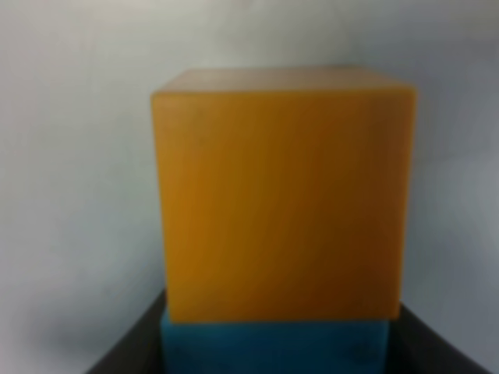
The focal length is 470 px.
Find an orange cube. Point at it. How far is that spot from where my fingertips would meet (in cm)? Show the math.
Where the fingertips would meet: pixel (260, 305), depth: about 12.0 cm
Orange cube: pixel (284, 163), depth: about 7.5 cm
Ahead = object depth - fingertip depth = 7.5 - 12.0 = -4.5 cm
Right of the fingertips: about 0.3 cm
Down from the fingertips: about -3.4 cm
Total distance = sqrt(ahead^2 + right^2 + down^2) = sqrt((-4.5)^2 + 0.3^2 + (-3.4)^2) = 5.6 cm
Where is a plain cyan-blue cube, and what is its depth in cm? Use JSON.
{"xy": [248, 347], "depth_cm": 9.0}
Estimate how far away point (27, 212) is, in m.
0.116
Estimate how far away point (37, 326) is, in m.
0.129
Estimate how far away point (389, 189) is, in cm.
7.7
